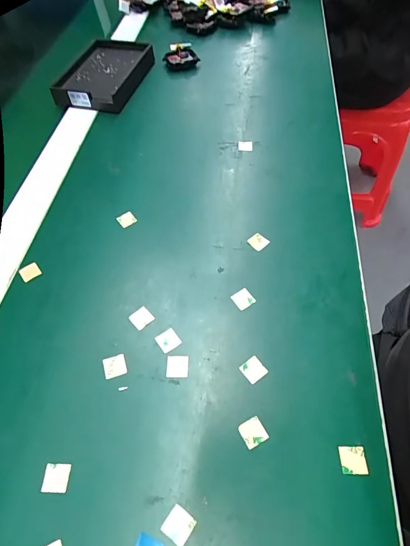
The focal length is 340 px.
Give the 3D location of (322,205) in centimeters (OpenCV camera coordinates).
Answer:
(11.6, -6.7, 33.7)

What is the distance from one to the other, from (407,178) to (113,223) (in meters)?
1.210

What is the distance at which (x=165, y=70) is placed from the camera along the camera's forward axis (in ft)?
1.582

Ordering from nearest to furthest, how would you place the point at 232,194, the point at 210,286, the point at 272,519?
the point at 272,519, the point at 210,286, the point at 232,194

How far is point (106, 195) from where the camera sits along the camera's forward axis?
1.153 ft

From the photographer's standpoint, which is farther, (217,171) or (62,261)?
(217,171)

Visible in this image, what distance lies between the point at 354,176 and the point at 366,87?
1.838 feet

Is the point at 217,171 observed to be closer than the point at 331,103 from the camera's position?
Yes

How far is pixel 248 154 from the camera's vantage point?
0.377m

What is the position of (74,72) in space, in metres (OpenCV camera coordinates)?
(-0.175, -0.268, 0.455)

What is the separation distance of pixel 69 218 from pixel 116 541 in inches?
10.33

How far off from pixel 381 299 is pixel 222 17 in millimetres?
1091

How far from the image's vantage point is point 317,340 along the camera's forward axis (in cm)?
26.0

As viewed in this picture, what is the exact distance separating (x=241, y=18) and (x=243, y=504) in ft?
2.135

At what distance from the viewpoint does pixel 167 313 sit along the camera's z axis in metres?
0.273

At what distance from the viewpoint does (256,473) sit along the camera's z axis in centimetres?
21.2

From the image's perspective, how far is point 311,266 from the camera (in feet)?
0.963

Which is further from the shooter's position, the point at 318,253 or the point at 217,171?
the point at 217,171

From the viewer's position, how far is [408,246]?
1274 millimetres

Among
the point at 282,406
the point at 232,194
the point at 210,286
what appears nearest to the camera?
the point at 282,406

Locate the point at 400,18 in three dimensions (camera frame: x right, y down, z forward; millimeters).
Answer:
(411, -537, 716)

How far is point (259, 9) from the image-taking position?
55.7 cm

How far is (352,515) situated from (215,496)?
81 millimetres
